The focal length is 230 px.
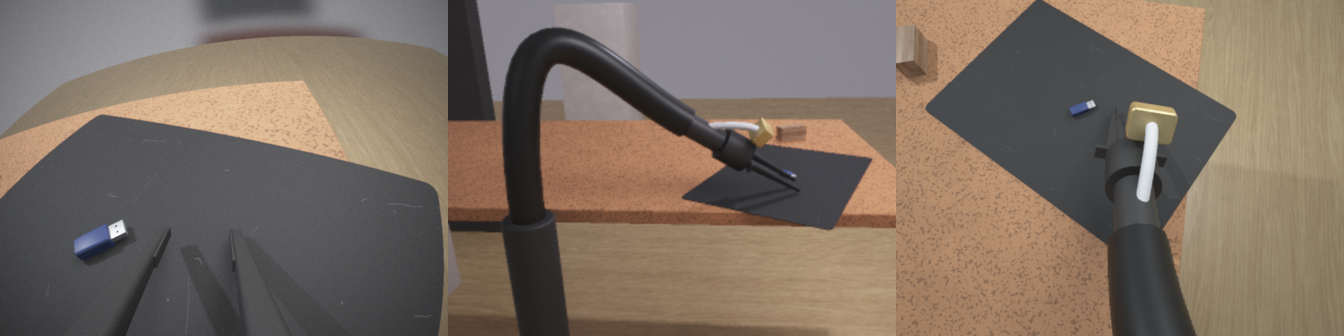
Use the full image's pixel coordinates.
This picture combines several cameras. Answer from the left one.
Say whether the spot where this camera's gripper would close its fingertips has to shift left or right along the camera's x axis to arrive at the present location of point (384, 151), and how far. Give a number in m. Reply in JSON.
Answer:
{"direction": "right", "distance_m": 0.948}

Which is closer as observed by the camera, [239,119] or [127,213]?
[127,213]

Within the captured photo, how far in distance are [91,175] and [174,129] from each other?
0.10 metres

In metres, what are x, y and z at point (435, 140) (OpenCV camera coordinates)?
(1.443, -0.189, 1.105)

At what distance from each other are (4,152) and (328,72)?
8.384 feet

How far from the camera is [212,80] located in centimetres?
229.5

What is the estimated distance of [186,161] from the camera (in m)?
0.19

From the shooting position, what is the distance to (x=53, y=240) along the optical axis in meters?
0.15

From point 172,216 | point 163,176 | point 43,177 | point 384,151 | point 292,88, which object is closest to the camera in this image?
point 172,216

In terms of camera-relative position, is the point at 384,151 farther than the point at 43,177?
Yes

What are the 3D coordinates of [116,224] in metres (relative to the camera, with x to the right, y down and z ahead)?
(-0.073, 0.039, 0.143)

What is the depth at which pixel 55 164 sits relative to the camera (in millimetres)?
234

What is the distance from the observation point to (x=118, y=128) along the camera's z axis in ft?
0.89

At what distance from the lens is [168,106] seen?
293mm

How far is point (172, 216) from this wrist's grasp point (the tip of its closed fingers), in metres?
0.03

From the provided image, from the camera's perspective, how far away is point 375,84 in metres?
1.81

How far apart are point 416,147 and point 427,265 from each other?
1.49 meters

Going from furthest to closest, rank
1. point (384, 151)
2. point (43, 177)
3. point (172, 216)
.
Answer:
point (384, 151) → point (43, 177) → point (172, 216)

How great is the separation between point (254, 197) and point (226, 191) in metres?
0.02

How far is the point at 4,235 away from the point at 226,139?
25.7 centimetres

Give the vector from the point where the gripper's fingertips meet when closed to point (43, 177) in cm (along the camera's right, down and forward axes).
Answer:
(-20.1, -2.5, 8.8)

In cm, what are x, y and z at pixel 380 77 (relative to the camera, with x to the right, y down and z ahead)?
(167.6, -96.7, 193.5)

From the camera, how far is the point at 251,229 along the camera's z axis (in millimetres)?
135

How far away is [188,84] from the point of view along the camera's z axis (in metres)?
2.33

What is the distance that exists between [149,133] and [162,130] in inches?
0.62

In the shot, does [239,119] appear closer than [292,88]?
Yes
